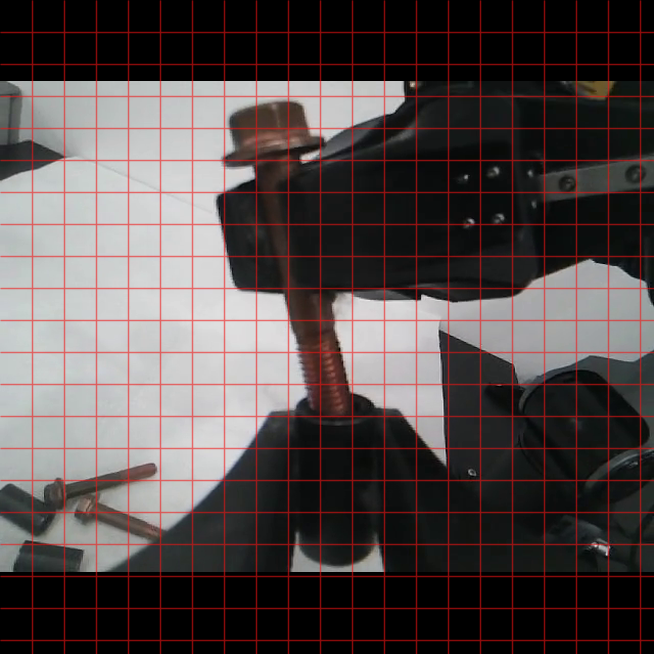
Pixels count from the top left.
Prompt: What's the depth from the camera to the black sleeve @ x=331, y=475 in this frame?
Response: 4.0 inches

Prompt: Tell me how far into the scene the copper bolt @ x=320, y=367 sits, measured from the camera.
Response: 4.1 inches

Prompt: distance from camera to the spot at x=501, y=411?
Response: 23.7 inches

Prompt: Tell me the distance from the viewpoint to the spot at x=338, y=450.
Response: 4.0 inches

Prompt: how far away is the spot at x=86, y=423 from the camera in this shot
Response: 15.0 inches

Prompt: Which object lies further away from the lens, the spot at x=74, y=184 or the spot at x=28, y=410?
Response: the spot at x=74, y=184

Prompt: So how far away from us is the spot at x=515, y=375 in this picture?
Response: 27.2 inches

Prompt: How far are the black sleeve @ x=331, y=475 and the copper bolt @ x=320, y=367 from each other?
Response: 0.8 inches

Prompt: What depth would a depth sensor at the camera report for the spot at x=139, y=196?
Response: 26.1 inches

